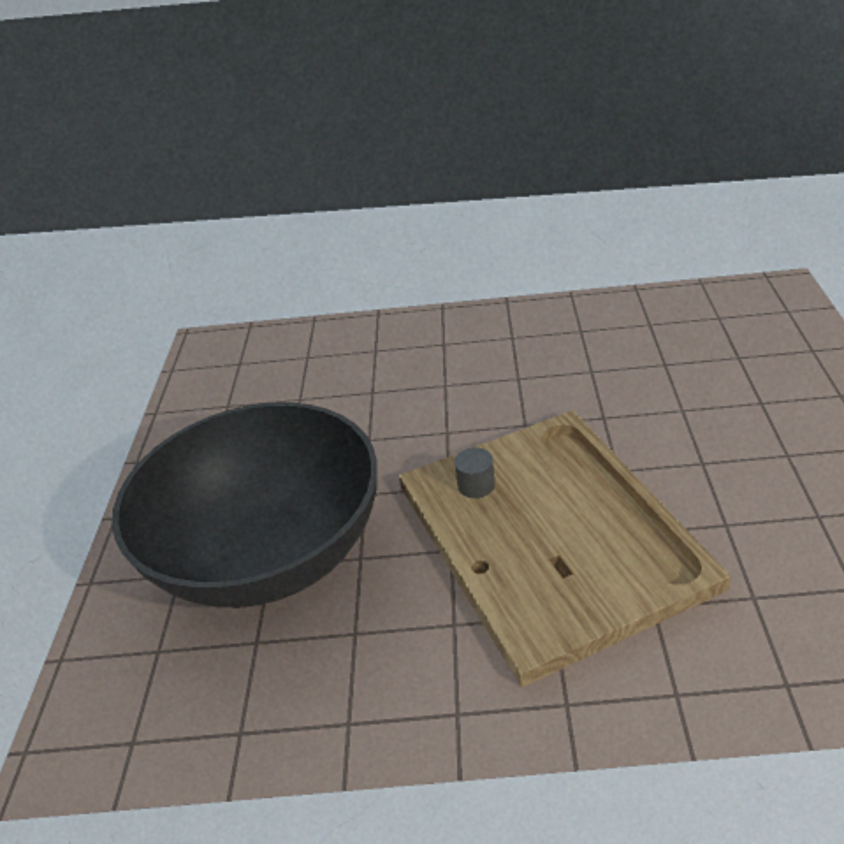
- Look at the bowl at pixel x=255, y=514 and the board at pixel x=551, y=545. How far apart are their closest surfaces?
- 1 inch
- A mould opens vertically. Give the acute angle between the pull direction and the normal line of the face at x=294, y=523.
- 0°
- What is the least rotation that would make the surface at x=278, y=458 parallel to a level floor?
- 53°
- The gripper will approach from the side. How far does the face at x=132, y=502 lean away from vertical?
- 14°
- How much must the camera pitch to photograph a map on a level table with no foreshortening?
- 51°
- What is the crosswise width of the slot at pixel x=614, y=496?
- 1 inch
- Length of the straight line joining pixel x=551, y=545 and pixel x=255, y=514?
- 6 inches
